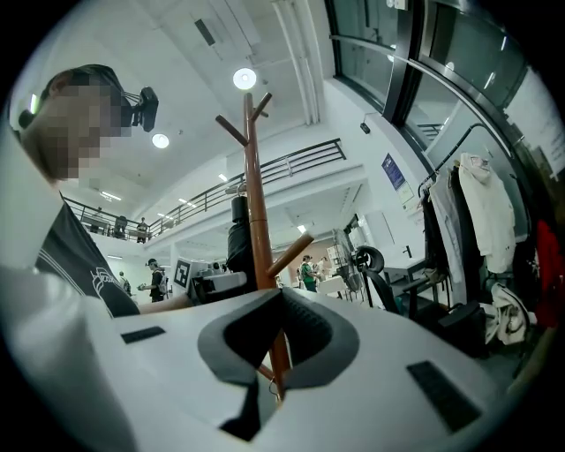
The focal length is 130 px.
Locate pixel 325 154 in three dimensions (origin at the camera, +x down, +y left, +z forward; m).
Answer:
(-1.579, -0.971, 2.771)

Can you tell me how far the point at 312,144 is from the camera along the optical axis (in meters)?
2.997

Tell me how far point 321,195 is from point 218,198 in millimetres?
2711

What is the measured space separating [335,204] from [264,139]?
2869 millimetres

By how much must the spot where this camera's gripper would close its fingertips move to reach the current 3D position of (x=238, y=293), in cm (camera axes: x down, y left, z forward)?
(7.2, 7.2, 11.1)

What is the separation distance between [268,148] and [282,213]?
72.90 inches

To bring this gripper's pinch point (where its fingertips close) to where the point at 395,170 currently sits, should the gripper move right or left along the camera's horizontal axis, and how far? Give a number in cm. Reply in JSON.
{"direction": "right", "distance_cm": 145.0}

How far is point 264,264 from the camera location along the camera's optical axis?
197 millimetres

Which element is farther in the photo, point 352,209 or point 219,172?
point 219,172

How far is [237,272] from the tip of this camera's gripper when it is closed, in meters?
0.137

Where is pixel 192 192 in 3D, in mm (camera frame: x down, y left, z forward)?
(-1349, 3887, 5066)

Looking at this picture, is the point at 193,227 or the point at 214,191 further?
the point at 214,191

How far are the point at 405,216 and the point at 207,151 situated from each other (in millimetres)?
5293

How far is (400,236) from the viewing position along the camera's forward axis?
162.7cm

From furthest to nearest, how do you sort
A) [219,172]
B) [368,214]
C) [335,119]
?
[219,172] → [335,119] → [368,214]

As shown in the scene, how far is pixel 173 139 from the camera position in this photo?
3.206 m

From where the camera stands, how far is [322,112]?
2.840 m

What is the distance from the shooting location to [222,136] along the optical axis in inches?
145.25

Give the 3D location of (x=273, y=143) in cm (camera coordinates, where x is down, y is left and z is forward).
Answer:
(-227.3, 26.8, 342.2)

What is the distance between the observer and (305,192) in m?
2.486

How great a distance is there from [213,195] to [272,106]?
3272mm

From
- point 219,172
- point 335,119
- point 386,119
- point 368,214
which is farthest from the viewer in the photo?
point 219,172

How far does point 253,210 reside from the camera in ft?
0.727

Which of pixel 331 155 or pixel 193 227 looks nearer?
pixel 331 155

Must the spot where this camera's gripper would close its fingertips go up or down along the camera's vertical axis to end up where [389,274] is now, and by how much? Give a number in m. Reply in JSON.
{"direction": "down", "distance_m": 0.689}

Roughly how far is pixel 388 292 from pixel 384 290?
0.108 ft

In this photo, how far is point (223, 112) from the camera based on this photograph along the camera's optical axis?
3.110 meters
